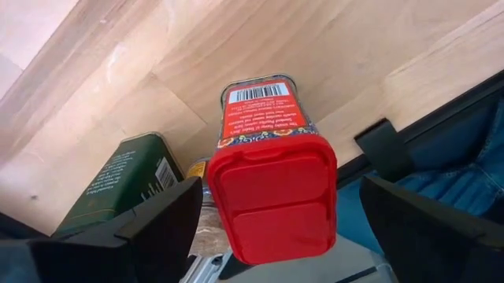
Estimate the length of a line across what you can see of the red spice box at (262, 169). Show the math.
Physical span ≈ 4.7 cm
Edges: (208, 177), (335, 159)
Apparent span = √((335 - 208)² + (177 - 159)²) = 128 px
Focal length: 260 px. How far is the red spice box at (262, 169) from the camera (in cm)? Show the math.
Distance = focal length × physical span / apparent span = 260 × 4.7 / 128 = 9.5 cm
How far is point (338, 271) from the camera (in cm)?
154.8
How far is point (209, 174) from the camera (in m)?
0.09
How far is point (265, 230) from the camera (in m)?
0.11
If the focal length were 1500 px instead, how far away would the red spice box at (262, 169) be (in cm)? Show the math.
Distance = focal length × physical span / apparent span = 1500 × 4.7 / 128 = 55.1 cm
